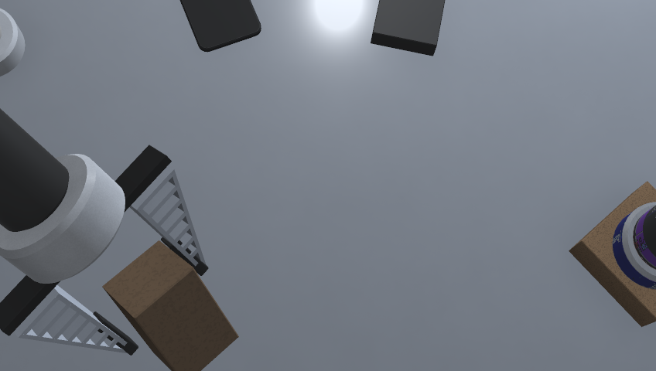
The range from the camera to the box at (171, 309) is 0.487 m.
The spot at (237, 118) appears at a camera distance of 0.946 m.
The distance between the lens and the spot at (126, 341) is 0.494 m.
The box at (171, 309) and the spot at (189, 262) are 0.032 m apart.
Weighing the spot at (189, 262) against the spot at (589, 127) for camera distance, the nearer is the spot at (189, 262).
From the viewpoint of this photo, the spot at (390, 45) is 0.978 m away.
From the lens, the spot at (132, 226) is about 0.902 m away.
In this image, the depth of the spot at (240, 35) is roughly 0.970 m.
